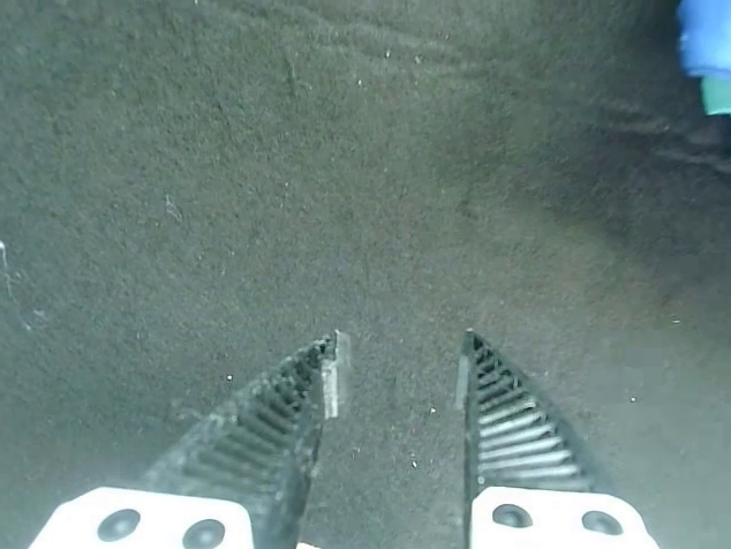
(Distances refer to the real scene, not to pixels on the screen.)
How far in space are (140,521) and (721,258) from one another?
0.218 metres

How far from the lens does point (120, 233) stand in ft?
0.654

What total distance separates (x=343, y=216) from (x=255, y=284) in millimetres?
44

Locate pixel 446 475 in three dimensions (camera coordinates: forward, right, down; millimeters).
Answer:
(232, 35, 88)

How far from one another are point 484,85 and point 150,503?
0.541 feet

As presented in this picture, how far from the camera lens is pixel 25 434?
0.729ft

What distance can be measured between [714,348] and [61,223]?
0.863ft

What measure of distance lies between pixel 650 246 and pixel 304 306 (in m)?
0.136

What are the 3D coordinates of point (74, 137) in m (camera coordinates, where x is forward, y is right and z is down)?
(0.190, -0.106, -0.050)

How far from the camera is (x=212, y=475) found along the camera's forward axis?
87mm

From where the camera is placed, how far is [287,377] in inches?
4.53

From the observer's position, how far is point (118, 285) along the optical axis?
20.6 cm

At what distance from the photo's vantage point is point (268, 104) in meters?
0.185

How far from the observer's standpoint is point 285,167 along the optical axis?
0.630 feet

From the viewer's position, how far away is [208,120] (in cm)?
18.6

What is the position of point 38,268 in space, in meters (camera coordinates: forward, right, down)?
(0.206, -0.129, -0.003)

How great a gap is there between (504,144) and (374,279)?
0.229ft

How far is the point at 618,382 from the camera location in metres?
0.220
